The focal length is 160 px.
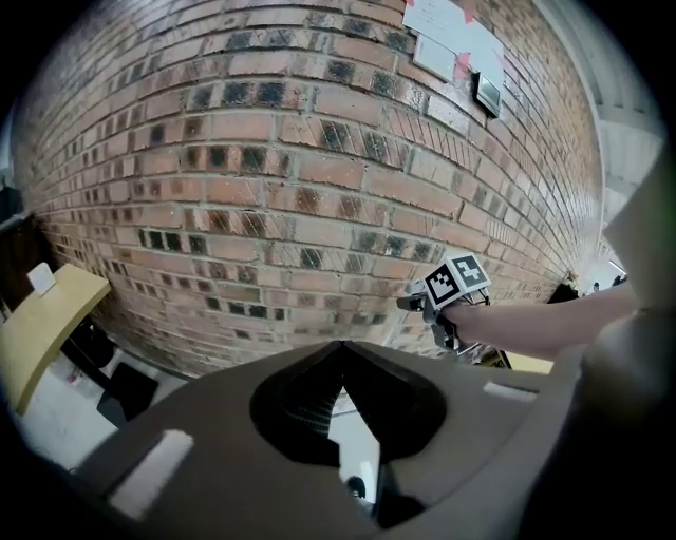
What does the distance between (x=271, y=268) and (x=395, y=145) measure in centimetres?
35.3

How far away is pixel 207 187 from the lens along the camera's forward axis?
9.04 inches

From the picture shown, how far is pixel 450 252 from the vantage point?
38.3 cm

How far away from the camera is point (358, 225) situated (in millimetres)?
316

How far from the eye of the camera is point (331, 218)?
301mm

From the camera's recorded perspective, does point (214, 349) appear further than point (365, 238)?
Yes

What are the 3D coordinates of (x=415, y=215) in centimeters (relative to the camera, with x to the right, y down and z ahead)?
(16.6, -11.5, 31.8)

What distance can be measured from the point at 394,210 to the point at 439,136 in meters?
0.185

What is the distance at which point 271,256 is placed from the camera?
0.325 meters

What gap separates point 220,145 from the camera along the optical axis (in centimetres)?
19.7

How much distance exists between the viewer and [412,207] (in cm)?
30.7

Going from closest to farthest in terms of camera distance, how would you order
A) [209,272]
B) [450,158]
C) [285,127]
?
1. [285,127]
2. [450,158]
3. [209,272]

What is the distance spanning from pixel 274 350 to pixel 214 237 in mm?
414

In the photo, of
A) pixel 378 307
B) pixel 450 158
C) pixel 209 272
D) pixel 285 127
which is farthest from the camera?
pixel 378 307

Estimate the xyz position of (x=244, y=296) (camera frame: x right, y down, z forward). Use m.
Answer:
(-0.240, 0.073, 0.368)

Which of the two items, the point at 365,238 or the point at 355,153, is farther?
the point at 365,238

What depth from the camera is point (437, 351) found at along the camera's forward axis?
2.293 feet

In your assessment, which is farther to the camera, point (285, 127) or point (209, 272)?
point (209, 272)

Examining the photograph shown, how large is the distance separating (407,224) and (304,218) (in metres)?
0.217

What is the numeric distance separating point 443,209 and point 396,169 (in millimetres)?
149

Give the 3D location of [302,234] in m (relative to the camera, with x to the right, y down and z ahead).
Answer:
(-0.073, -0.068, 0.310)

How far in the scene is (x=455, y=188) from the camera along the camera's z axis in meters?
0.292

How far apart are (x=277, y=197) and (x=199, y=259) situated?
239mm
